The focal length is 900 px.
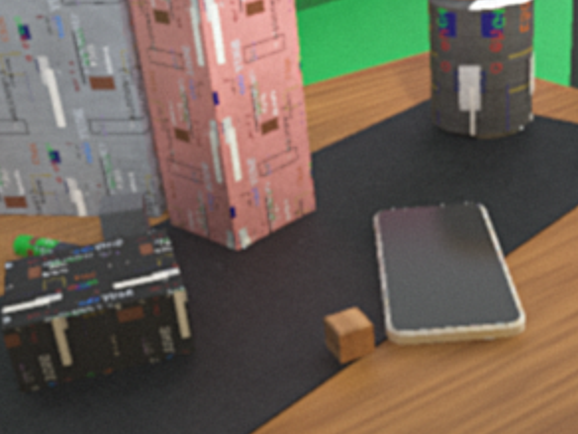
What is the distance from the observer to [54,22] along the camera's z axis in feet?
1.917

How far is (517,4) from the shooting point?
650mm

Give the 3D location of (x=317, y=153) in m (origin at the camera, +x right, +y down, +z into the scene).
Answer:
(0.023, -0.050, 0.704)

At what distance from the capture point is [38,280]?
0.479m

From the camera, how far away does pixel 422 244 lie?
1.749ft

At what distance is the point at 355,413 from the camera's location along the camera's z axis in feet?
1.358

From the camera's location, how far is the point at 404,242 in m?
0.538

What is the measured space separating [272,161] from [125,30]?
124 millimetres

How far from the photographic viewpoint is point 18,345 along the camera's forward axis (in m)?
0.444

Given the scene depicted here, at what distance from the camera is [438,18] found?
2.201ft

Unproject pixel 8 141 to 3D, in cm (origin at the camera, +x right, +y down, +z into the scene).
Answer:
(-19.3, -5.2, 63.5)

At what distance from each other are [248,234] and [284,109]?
82mm

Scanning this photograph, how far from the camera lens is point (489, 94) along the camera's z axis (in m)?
0.674

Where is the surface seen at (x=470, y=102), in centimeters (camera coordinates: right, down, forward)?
(13.9, -8.8, 68.0)
